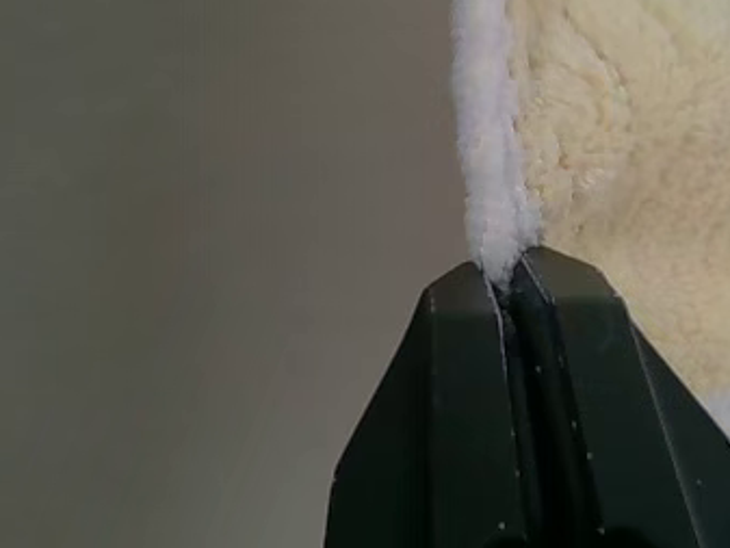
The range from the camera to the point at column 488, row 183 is 88 millimeters.
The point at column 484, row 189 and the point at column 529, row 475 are 31 millimeters apart.
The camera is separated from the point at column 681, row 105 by 103 millimeters.
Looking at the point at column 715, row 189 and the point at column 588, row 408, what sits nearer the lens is the point at column 588, row 408.
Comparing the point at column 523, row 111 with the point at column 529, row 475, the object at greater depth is the point at column 523, row 111.
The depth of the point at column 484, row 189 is 87 millimeters.
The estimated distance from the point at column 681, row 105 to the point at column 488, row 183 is 33 millimeters.
